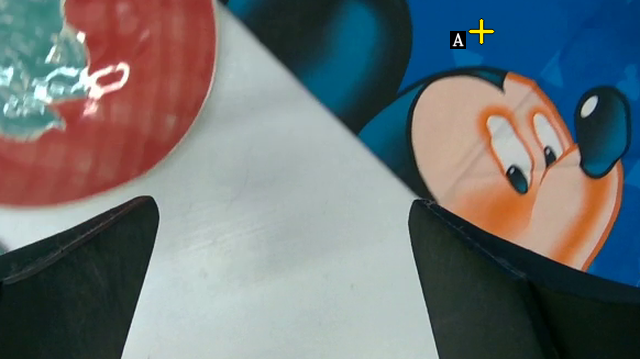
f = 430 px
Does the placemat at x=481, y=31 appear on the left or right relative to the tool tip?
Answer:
right
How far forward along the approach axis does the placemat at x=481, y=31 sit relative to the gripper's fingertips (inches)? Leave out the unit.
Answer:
8.9
